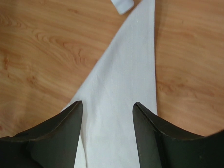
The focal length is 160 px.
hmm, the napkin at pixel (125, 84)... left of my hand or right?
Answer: right
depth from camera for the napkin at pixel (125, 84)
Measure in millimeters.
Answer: 289 mm
